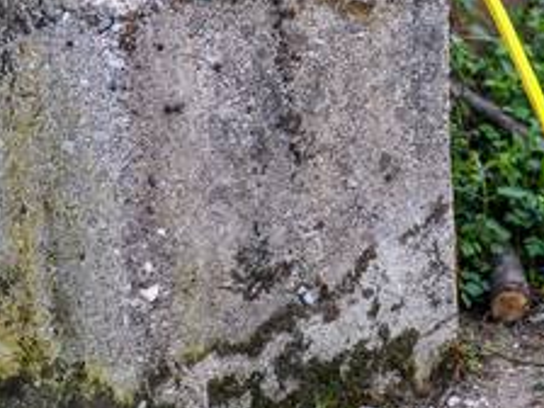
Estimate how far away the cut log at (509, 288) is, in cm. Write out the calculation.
Edges: (509, 244), (508, 322)
Real span ≈ 20.9 cm
Span in the image = √((509 - 508)² + (322 - 244)²) = 78 px
Focal length ≈ 1110 px
Distance from the camera = focal length · real span / span in the image = 1110 · 20.9 / 78 = 297.4 cm
